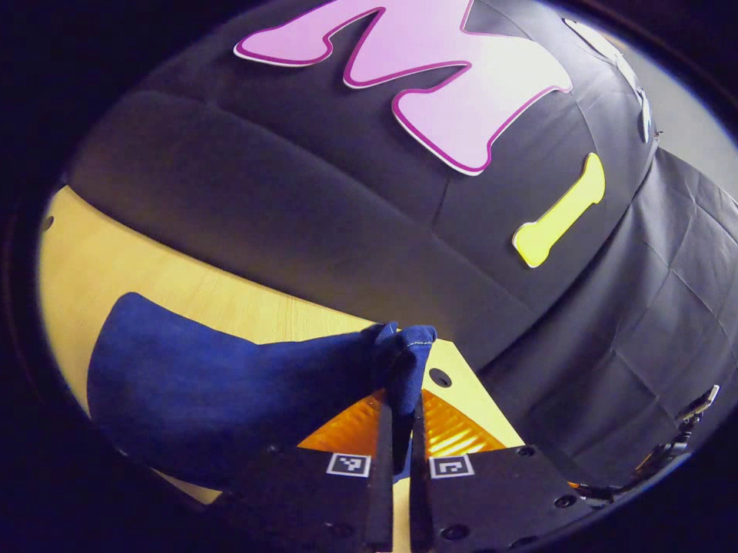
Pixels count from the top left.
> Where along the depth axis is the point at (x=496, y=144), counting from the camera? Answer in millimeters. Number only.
239
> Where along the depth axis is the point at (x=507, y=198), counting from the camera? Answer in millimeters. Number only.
302
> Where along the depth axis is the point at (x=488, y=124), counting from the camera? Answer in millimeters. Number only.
215
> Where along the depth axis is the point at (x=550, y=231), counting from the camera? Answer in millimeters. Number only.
369
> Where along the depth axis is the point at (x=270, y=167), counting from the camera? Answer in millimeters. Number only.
228
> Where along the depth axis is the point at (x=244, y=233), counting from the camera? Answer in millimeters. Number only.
285
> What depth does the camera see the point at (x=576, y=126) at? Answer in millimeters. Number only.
218
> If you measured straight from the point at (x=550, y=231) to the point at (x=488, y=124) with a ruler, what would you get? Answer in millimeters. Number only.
282
